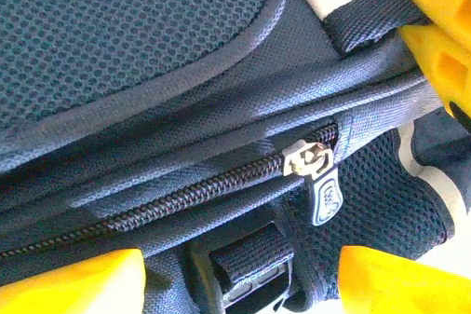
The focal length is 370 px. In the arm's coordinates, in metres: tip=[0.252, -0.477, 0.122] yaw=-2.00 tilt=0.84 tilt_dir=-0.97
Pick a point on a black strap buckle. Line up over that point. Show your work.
Black strap buckle: pixel (243, 258)
Where the gripper would land: (215, 261)
Offset right in the picture: about 0.006 m
Offset up in the picture: about 0.001 m
Picture right, in the arm's axes = (cos(yaw), sin(yaw)) = (cos(-2.00), sin(-2.00)) = (-0.416, -0.909)
Picture up, in the arm's axes = (-sin(yaw), cos(yaw)) = (0.909, -0.416)
Move = offset right * picture right + offset up * picture up = 0.006 * (-0.416, -0.909) + 0.001 * (0.909, -0.416) = (-0.002, -0.006) m
Goal = tip + move = (0.252, -0.477) + (-0.002, -0.006) = (0.250, -0.483) m
Distance to move = sqrt((-0.002)^2 + (-0.006)^2) = 0.006 m
Lined up before moving (within 0.02 m)? 0.006 < 0.02, so yes
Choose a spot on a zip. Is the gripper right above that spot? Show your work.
Zip: pixel (307, 158)
Where the gripper would land: (215, 261)
Offset right in the picture: about 0.018 m
Offset up in the picture: about 0.028 m
Picture right, in the arm's axes = (cos(yaw), sin(yaw)) = (cos(-2.00), sin(-2.00)) = (-0.416, -0.909)
Picture up, in the arm's axes = (-sin(yaw), cos(yaw)) = (0.909, -0.416)
Move = offset right * picture right + offset up * picture up = 0.018 * (-0.416, -0.909) + 0.028 * (0.909, -0.416) = (0.018, -0.028) m
Goal = tip + move = (0.252, -0.477) + (0.018, -0.028) = (0.270, -0.505) m
Distance to move = sqrt(0.018^2 + (-0.028)^2) = 0.033 m
Lined up (within 0.02 m)? 0.033 >= 0.02, so no
